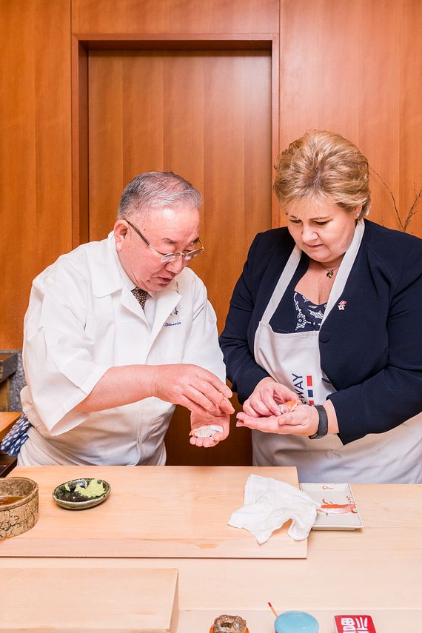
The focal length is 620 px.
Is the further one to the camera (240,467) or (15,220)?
(15,220)

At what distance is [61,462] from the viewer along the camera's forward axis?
6.22ft

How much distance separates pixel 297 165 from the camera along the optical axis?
1723 mm

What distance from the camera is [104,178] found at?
3.52m

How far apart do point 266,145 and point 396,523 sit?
2.47m

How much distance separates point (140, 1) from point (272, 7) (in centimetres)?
68

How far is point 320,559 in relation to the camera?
4.26 ft

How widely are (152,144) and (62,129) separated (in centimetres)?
49

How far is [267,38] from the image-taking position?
319cm

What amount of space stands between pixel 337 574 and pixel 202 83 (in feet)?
9.37

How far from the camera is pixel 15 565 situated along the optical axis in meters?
1.21

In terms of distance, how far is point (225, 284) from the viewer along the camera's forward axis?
3.53 metres

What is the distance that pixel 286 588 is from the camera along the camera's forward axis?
3.95 ft

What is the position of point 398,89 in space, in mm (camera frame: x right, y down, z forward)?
(982, -1185, 3197)

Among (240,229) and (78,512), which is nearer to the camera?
(78,512)

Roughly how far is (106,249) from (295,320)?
0.62 metres

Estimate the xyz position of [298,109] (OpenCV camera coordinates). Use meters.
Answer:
(0.46, -1.09, 3.22)

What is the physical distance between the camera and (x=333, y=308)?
1820mm

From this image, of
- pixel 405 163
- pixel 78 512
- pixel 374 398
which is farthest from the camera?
pixel 405 163

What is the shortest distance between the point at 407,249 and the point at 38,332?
1083mm

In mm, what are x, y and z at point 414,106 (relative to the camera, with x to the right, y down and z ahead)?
(1072, -1101, 3211)

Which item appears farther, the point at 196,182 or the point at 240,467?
the point at 196,182

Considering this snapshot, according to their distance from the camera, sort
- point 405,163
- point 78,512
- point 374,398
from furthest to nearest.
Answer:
point 405,163
point 374,398
point 78,512
